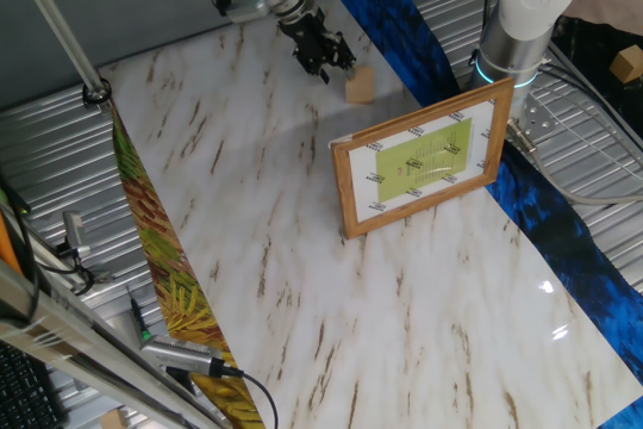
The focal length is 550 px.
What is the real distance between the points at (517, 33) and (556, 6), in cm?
8.5
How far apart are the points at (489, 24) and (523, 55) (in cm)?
8.4
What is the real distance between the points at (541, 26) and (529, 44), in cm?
4.5
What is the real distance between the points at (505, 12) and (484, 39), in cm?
11.2
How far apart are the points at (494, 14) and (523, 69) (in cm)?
12.0
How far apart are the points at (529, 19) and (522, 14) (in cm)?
1.6
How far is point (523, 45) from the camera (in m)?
0.98
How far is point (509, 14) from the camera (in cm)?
93.0
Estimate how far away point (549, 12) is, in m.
0.90
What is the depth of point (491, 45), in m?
1.02
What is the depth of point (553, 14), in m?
0.91
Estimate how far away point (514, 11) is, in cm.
91.7
